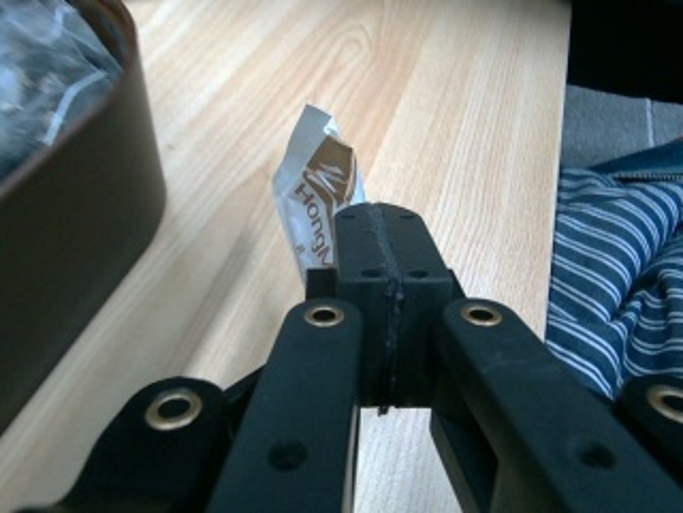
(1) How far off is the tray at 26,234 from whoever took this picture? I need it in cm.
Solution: 10.2 cm.
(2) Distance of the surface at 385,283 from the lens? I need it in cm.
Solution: 8.4 cm.
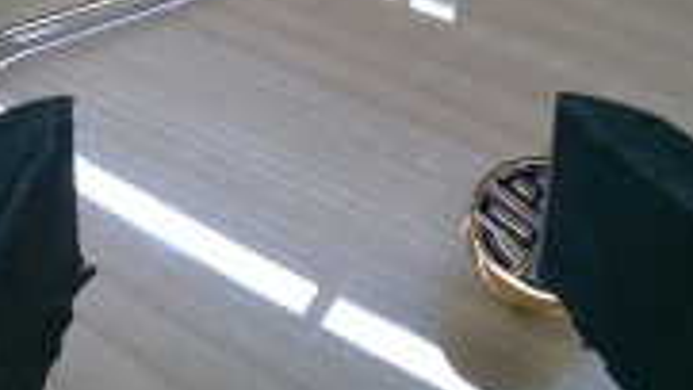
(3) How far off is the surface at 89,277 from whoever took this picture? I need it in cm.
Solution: 18.7 cm.
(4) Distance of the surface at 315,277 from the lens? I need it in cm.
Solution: 19.4 cm.
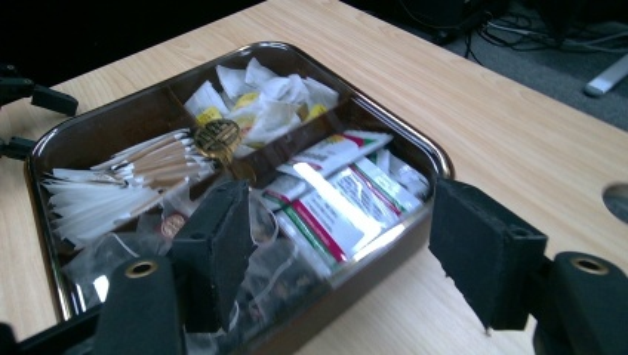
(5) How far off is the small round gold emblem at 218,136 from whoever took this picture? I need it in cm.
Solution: 22.1 cm.
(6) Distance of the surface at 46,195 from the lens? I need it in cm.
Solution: 23.7 cm.
